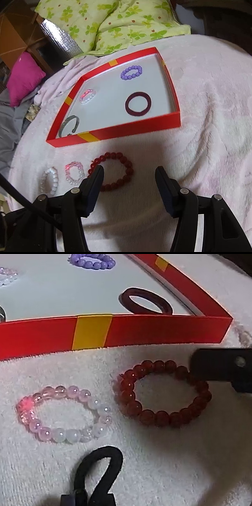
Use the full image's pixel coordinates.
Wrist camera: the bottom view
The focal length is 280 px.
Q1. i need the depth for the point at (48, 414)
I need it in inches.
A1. Around 6.0 inches.

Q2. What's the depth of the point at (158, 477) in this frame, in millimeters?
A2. It's about 141 millimeters away.

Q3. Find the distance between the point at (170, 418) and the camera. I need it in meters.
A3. 0.167 meters from the camera.

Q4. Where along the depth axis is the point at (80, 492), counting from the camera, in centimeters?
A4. The point at (80, 492) sits about 12.2 centimeters away.

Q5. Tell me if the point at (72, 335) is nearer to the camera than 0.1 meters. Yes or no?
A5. No

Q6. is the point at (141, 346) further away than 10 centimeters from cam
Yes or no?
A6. Yes

